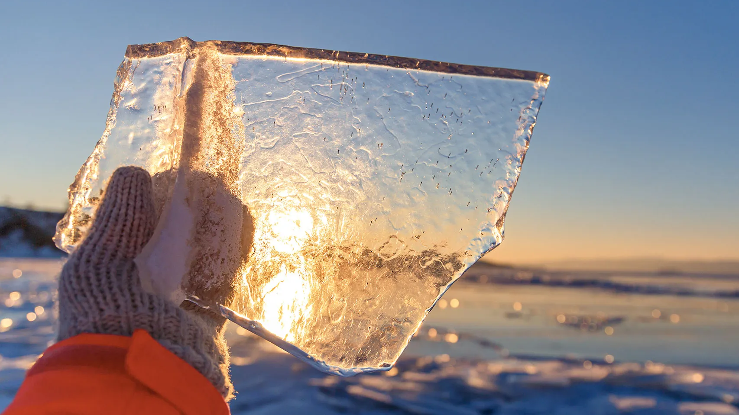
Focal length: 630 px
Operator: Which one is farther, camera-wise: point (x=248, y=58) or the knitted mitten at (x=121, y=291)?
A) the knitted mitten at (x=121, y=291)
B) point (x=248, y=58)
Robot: B
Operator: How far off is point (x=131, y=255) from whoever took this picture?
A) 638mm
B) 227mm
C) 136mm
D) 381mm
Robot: D
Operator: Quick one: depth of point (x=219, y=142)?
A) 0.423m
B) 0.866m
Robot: A
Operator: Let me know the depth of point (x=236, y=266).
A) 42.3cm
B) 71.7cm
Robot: A
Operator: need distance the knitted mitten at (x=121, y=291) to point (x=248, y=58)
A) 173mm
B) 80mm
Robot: A
